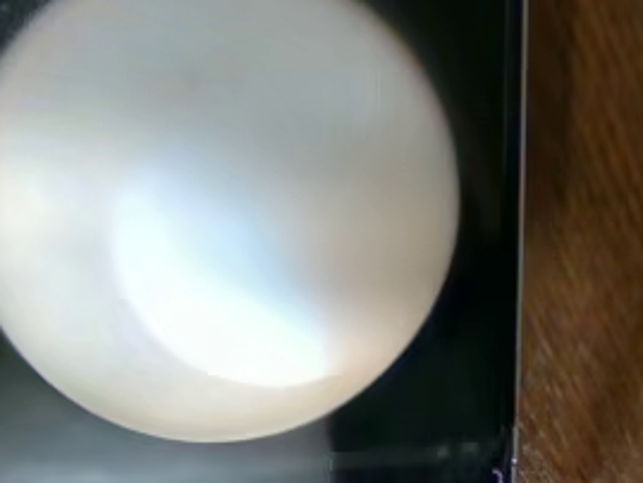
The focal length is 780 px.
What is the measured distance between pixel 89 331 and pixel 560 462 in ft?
0.220

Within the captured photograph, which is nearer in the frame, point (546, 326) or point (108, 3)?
point (108, 3)

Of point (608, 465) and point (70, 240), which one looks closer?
point (70, 240)

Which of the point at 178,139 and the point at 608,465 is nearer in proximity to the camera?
the point at 178,139

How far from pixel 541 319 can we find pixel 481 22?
4.0 cm

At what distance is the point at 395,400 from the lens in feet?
0.317

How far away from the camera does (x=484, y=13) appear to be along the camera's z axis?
0.292 feet

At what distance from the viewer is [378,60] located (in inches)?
3.44

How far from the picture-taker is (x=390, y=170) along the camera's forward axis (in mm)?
90

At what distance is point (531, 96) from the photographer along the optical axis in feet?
0.322

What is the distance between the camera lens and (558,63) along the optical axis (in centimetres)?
9.8

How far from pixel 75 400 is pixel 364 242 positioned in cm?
3.9

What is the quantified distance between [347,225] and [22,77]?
0.130 ft

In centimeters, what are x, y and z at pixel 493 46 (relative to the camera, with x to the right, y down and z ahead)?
(1.9, -2.2, 9.0)

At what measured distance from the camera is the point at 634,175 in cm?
10.2

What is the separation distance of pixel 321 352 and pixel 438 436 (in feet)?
0.064

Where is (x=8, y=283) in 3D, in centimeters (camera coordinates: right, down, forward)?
(-3.6, 0.5, 8.7)

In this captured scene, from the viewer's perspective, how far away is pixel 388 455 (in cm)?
9.8

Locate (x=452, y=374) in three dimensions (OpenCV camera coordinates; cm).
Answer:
(1.6, 1.6, 9.7)

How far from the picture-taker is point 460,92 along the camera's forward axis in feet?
0.295
